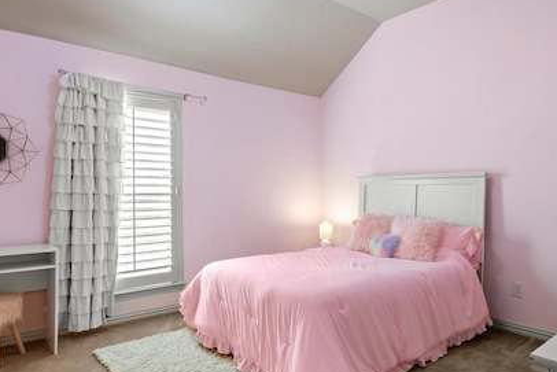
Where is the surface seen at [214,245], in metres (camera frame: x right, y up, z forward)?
(-0.68, -0.65, 4.32)

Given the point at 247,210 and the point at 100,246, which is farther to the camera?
the point at 247,210

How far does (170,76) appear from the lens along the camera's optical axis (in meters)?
4.05

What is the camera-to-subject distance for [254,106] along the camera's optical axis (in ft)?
15.2

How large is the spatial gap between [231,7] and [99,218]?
7.19 feet

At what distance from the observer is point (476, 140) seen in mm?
3428

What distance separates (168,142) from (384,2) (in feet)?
8.38

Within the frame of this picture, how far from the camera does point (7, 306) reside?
282 cm

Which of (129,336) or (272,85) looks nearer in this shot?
(129,336)

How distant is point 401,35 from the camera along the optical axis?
407 cm

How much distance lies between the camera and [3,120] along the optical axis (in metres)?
3.23

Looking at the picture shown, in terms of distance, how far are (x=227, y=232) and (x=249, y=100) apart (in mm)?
1536

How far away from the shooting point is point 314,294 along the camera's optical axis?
2.21m

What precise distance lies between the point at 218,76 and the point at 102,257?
219cm

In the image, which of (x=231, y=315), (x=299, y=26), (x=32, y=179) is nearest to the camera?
(x=231, y=315)

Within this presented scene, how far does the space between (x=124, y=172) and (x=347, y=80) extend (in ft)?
9.08

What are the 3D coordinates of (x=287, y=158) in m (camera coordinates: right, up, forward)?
(0.12, 0.34, 4.88)

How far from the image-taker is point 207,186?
14.0 ft

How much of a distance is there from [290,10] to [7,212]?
118 inches

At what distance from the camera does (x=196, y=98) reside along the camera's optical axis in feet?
13.7

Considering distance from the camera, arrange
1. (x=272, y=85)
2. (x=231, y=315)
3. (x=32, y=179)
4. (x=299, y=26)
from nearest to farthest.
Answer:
(x=231, y=315), (x=32, y=179), (x=299, y=26), (x=272, y=85)

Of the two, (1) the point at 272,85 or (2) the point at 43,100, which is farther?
(1) the point at 272,85

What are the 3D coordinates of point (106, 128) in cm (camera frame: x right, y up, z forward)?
(-148, 50, 352)
